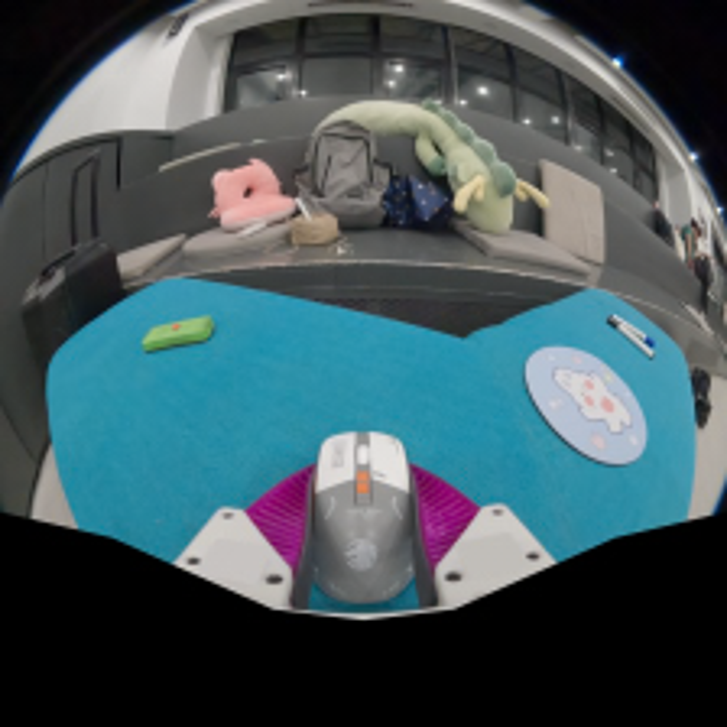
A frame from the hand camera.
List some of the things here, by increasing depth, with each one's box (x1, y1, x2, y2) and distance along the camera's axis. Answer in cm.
1. green eraser: [143, 315, 214, 351]; 33.0 cm
2. gray cushion: [117, 234, 185, 282]; 68.2 cm
3. green dragon plush toy: [318, 101, 548, 234]; 73.8 cm
4. gray cushion: [182, 221, 289, 256]; 74.0 cm
5. beige pouch: [289, 214, 341, 247]; 74.6 cm
6. gray cushion: [454, 217, 591, 276]; 78.2 cm
7. gray backpack: [295, 120, 393, 227]; 83.3 cm
8. pink neck pillow: [211, 159, 295, 230]; 90.5 cm
9. gray cushion: [539, 159, 607, 263]; 96.3 cm

